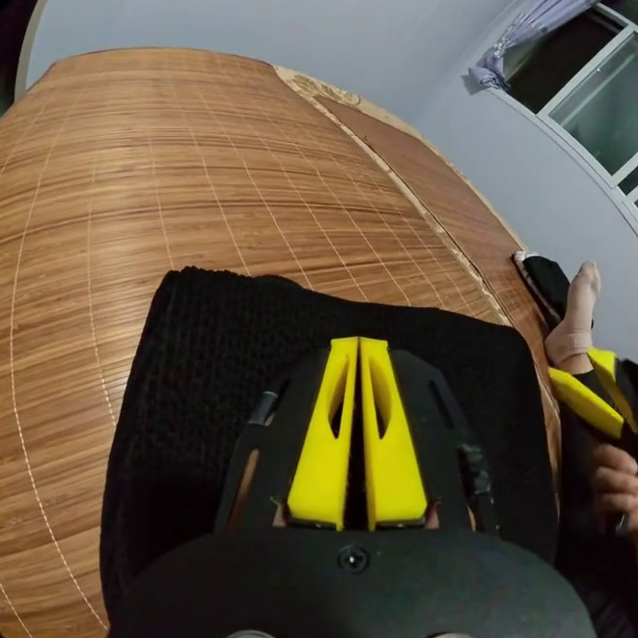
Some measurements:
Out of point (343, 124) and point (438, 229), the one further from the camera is point (343, 124).
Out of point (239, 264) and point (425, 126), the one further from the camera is point (425, 126).
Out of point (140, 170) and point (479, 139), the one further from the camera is point (479, 139).
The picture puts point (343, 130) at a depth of 26.8 in.
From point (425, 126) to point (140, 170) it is 108.8 in.
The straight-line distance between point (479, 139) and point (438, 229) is 83.6 in.
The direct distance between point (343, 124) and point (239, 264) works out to 28.4 in.
